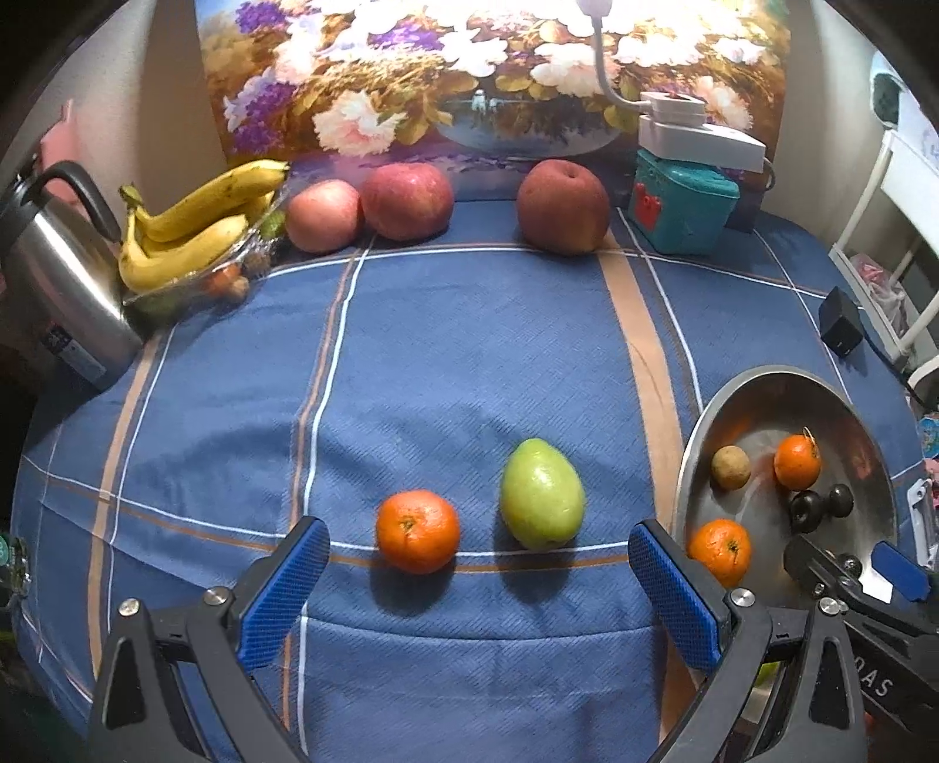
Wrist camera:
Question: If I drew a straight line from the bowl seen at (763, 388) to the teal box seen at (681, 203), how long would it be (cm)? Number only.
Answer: 15.9

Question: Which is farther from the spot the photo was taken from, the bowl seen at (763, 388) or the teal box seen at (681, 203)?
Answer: teal box

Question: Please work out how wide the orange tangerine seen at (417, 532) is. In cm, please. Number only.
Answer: 3.8

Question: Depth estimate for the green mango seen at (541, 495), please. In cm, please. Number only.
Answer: 14.8

